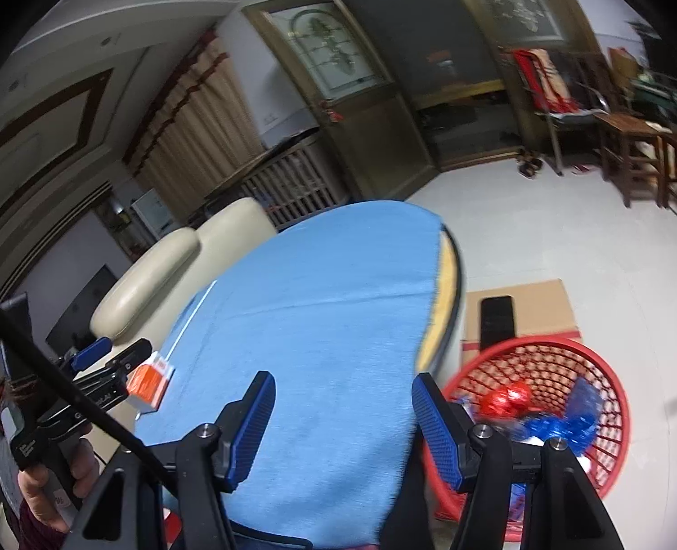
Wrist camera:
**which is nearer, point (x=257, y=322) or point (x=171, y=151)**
point (x=257, y=322)

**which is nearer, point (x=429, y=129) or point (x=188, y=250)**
point (x=188, y=250)

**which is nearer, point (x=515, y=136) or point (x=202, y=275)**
point (x=202, y=275)

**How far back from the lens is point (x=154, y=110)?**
2.87 m

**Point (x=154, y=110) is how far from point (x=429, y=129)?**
3.78 m

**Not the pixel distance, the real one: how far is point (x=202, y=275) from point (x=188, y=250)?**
0.11 m

